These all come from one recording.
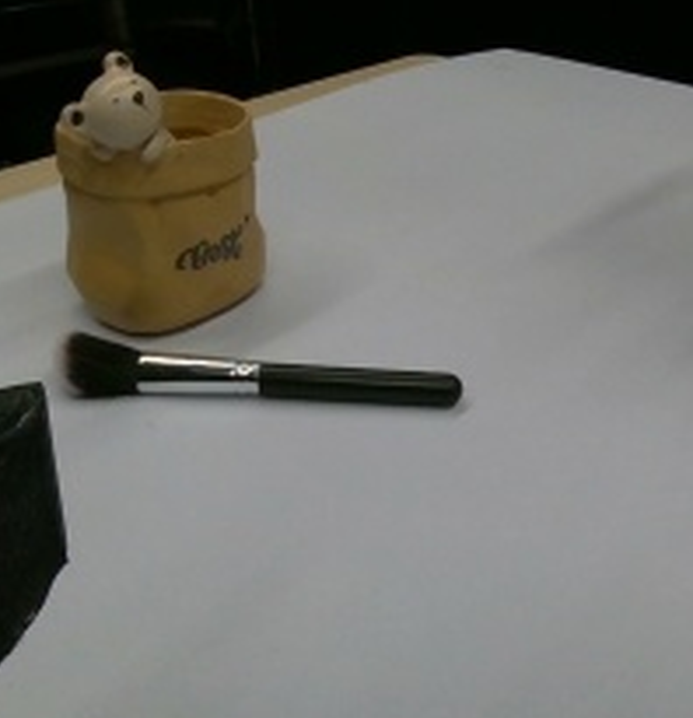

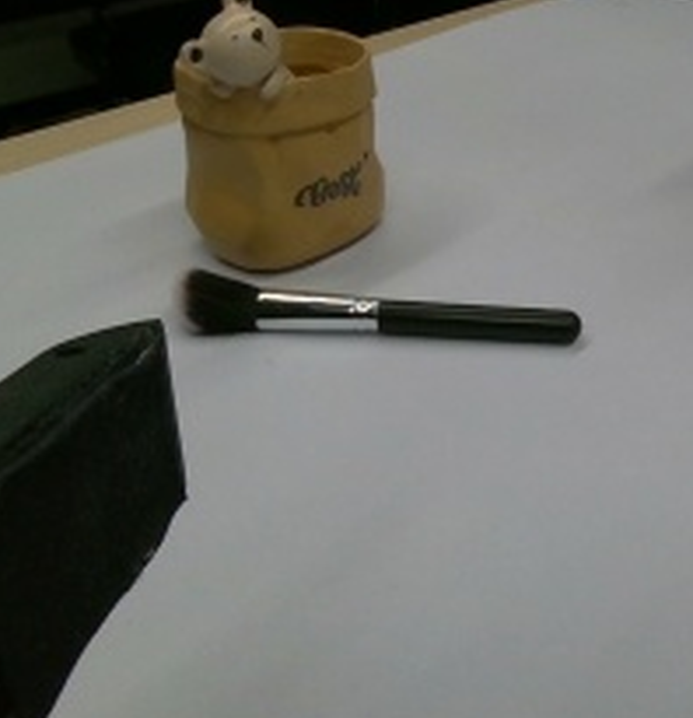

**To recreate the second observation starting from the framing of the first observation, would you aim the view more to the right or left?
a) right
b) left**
b

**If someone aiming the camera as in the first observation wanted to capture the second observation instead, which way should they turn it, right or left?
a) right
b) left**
b

